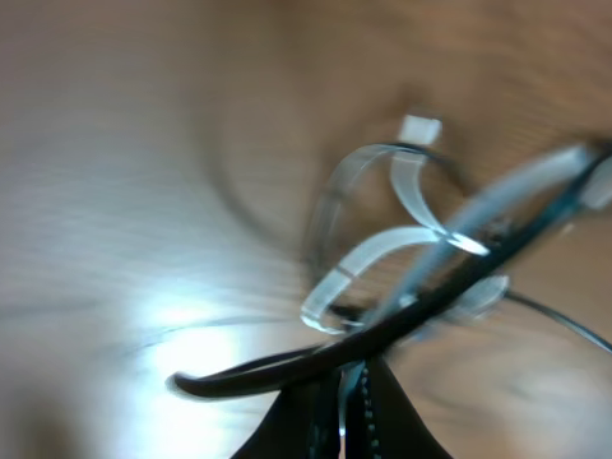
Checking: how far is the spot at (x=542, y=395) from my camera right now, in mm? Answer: 371 millimeters
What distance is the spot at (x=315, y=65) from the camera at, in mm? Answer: 221 millimeters
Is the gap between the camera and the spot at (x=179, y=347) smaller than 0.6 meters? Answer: yep
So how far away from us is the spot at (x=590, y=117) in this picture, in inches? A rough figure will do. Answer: 11 inches
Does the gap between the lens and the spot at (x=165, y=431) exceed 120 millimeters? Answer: yep
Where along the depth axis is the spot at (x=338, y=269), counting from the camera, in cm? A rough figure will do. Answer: 27 centimeters
